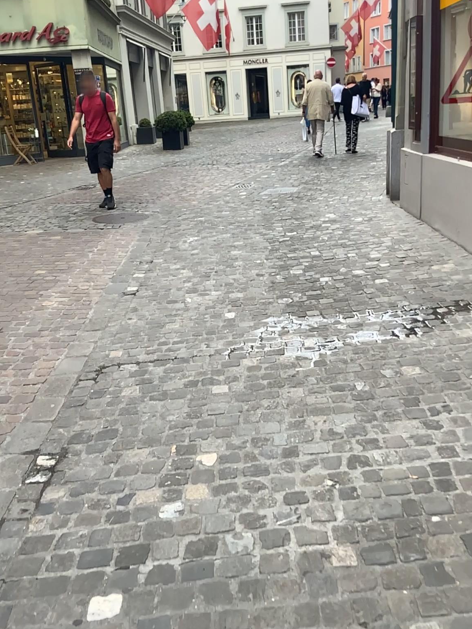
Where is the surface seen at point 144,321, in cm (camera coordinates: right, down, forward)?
(-59, 4, 424)

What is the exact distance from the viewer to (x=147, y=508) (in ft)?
7.58

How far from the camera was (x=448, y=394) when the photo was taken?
2.85 m

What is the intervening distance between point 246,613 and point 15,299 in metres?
3.55

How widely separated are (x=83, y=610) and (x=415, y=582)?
945 millimetres

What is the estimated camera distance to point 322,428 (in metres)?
2.70

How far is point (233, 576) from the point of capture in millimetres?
1932

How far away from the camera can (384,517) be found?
2.11 meters

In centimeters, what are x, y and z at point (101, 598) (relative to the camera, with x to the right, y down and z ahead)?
(-39, 83, 191)

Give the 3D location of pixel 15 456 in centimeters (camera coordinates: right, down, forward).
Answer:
(-92, 60, 276)

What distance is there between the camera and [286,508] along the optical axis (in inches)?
87.2

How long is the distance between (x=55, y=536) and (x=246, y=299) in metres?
2.50

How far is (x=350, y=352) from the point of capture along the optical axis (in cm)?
343

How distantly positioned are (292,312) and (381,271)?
101cm

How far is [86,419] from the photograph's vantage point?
3025mm

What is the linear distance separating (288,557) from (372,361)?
4.91 ft

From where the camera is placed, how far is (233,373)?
3345 mm
